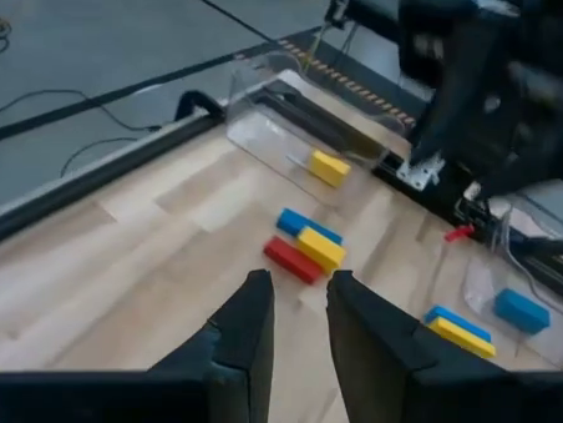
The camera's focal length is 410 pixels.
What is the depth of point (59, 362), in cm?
35.3
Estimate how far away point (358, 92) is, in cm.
292.8
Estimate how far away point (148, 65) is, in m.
2.387
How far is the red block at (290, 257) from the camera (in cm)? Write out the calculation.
True size ≈ 7.4 cm
Edges: (268, 243), (318, 276)
Size in the image = sqrt((318 - 268)^2 + (276 - 243)^2) = 60 px
Distance = focal length * true size / size in the image = 410 * 7.4 / 60 = 50.6 cm
